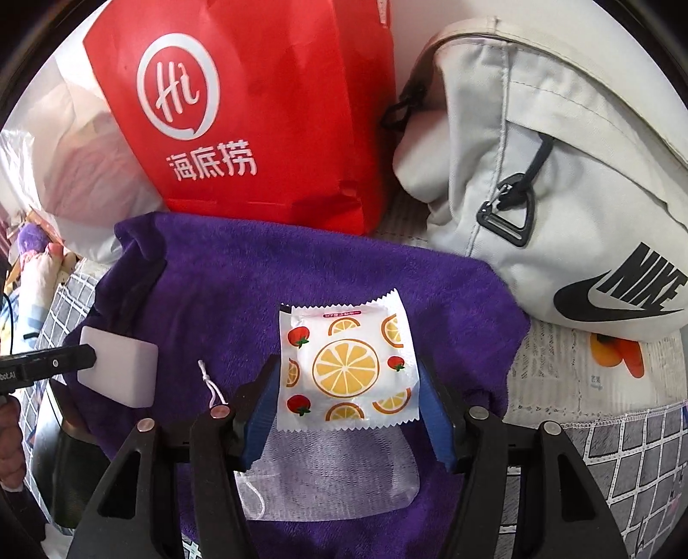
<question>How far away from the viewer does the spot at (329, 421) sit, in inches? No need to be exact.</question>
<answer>Close to 4 inches.</answer>
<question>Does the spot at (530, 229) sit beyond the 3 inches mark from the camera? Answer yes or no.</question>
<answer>Yes</answer>
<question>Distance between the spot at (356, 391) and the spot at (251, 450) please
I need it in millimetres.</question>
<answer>Around 50 millimetres.</answer>
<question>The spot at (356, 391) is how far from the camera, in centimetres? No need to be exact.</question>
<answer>Maybe 10 centimetres.</answer>
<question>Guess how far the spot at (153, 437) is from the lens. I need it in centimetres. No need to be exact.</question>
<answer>Roughly 5 centimetres.</answer>
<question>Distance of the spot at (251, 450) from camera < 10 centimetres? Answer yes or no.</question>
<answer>Yes</answer>
